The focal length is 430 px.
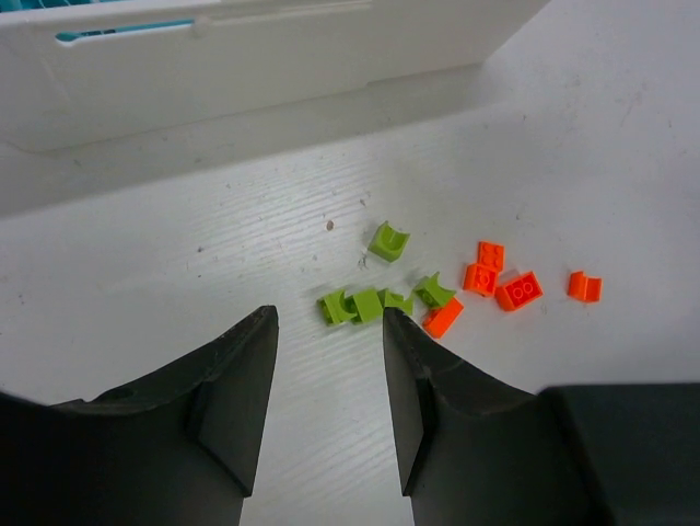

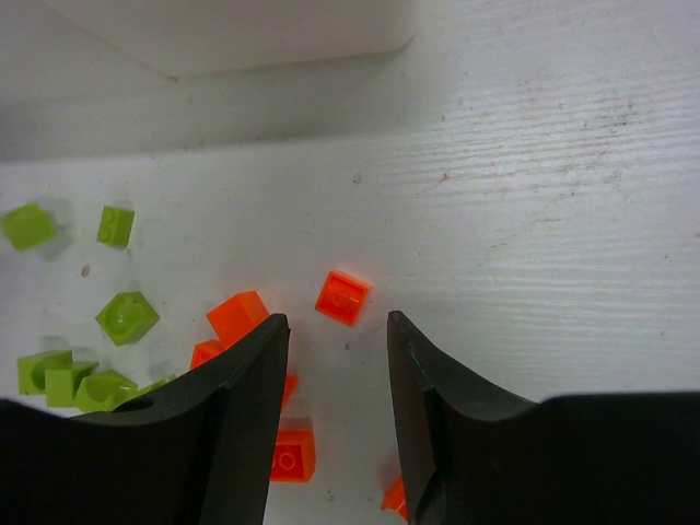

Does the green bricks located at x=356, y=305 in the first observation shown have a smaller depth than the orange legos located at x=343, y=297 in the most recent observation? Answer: no
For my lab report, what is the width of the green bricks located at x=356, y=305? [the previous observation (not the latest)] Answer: approximately 15 mm
